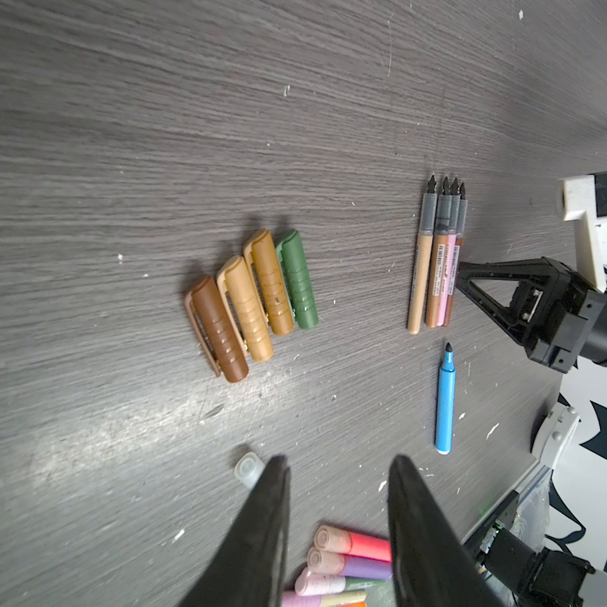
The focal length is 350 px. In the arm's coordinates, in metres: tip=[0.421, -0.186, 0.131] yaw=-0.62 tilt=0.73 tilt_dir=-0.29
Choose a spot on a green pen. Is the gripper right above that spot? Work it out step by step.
Green pen: at (290, 245)
Going straight down, the gripper lands at: (185, 338)
Gap right in the picture ~ 0.057 m
Gap up in the picture ~ 0.042 m
Picture right, in the arm's axes = (cos(yaw), sin(yaw)) = (cos(-0.62), sin(-0.62)) = (0.814, -0.581)
Picture up, in the arm's axes = (-sin(yaw), cos(yaw)) = (0.581, 0.814)
Move = gap right * picture right + gap up * picture up = 0.057 * (0.814, -0.581) + 0.042 * (0.581, 0.814) = (0.071, 0.001) m
Goal = tip + move = (0.421, -0.186) + (0.071, 0.001) = (0.492, -0.185) m
Distance to move = sqrt(0.071**2 + 0.001**2) = 0.071 m
Lined up (within 0.02 m)? 0.071 >= 0.02, so no
